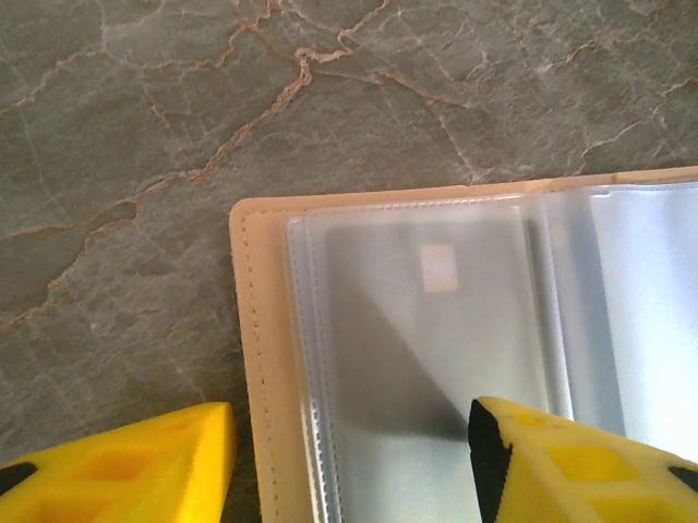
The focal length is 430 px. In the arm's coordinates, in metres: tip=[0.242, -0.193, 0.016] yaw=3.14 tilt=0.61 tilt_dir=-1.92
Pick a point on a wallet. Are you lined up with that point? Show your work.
Wallet: at (287, 234)
Going straight down, the gripper lands at: (349, 421)
Gap right in the image ≈ -0.014 m
Gap up in the image ≈ 0.041 m
Image right, in the arm's axes = (cos(yaw), sin(yaw)) = (cos(3.14), sin(3.14)) = (-1.000, 0.002)
Image up, in the arm's axes = (-sin(yaw), cos(yaw)) = (-0.002, -1.000)
Move = gap right × image right + gap up × image up = -0.014 × (-1.000, 0.002) + 0.041 × (-0.002, -1.000) = (0.014, -0.041) m
Goal = tip + move = (0.242, -0.193) + (0.014, -0.041) = (0.256, -0.234) m
Distance to move = √(0.014² + (-0.041)²) = 0.043 m
Lined up (within 0.02 m)? 0.043 ≥ 0.02, so no
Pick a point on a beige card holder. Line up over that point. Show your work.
Beige card holder: at (257, 218)
Going straight down, the gripper lands at: (349, 421)
Gap right in the image ≈ -0.020 m
Gap up in the image ≈ 0.045 m
Image right, in the arm's axes = (cos(yaw), sin(yaw)) = (cos(3.14), sin(3.14)) = (-1.000, 0.002)
Image up, in the arm's axes = (-sin(yaw), cos(yaw)) = (-0.002, -1.000)
Move = gap right × image right + gap up × image up = -0.020 × (-1.000, 0.002) + 0.045 × (-0.002, -1.000) = (0.020, -0.045) m
Goal = tip + move = (0.242, -0.193) + (0.020, -0.045) = (0.262, -0.238) m
Distance to move = √(0.020² + (-0.045)²) = 0.049 m
Lined up to begin with (within 0.02 m)? 0.049 ≥ 0.02, so no
